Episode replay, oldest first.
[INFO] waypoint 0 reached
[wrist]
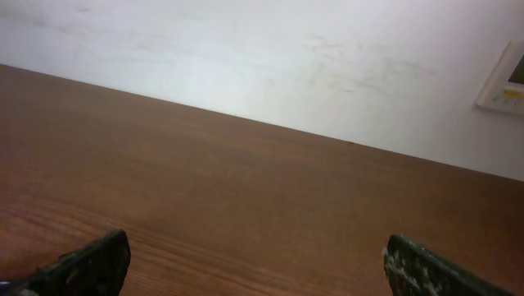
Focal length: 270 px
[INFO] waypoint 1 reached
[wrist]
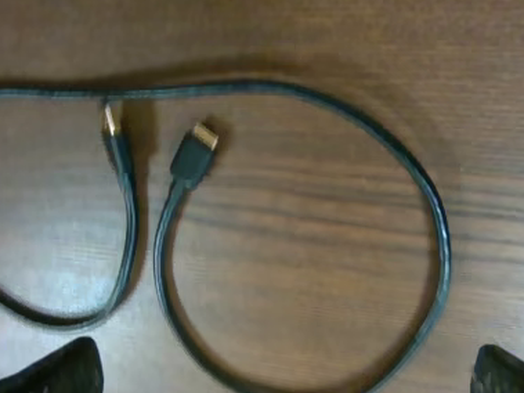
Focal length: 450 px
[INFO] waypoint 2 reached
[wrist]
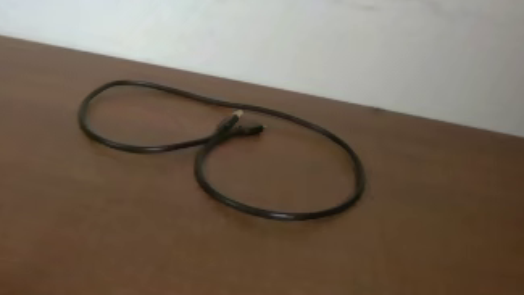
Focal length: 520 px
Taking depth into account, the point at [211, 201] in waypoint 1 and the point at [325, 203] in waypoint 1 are 5.4 cm apart.
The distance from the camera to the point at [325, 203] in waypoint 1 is 19.5 cm.
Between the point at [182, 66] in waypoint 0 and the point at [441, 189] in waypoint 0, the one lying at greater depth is the point at [182, 66] in waypoint 0.
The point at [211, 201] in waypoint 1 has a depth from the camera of 21.1 cm.
